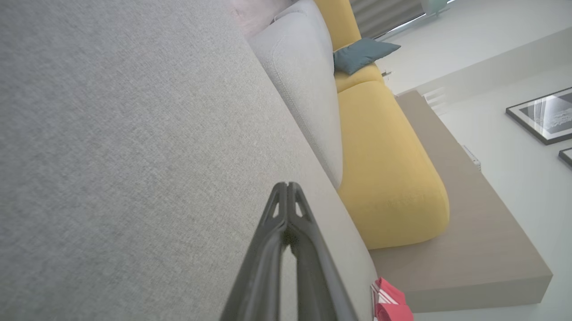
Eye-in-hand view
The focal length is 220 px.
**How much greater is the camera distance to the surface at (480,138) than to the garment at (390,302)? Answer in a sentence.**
Along the depth axis, the surface at (480,138) lies beyond the garment at (390,302) by 3.0 ft.

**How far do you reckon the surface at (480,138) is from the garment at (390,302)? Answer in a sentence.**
The garment at (390,302) lies at a distance from the surface at (480,138) of about 4.9 ft.

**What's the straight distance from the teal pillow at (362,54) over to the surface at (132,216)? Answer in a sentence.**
The direct distance between the teal pillow at (362,54) and the surface at (132,216) works out to 6.6 ft.

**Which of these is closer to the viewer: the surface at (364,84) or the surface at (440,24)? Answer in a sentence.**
Of the surface at (364,84) and the surface at (440,24), the camera is closer to the surface at (364,84).

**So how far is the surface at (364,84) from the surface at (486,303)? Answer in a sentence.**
Taking depth into account, the surface at (364,84) and the surface at (486,303) are 4.5 ft apart.

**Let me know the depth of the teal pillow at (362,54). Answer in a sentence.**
From the viewpoint of this photo, the teal pillow at (362,54) is 5.7 ft away.

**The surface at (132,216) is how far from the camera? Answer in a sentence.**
The distance from the camera to the surface at (132,216) is 0.5 ft.

